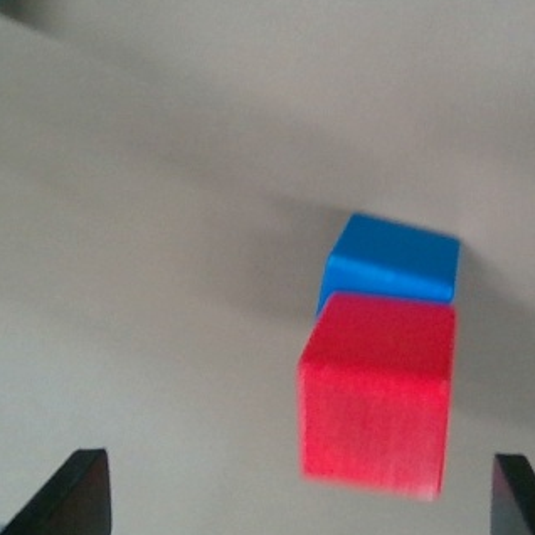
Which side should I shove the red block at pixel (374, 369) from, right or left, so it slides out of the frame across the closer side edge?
left
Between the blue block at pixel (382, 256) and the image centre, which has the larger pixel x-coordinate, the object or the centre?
the object
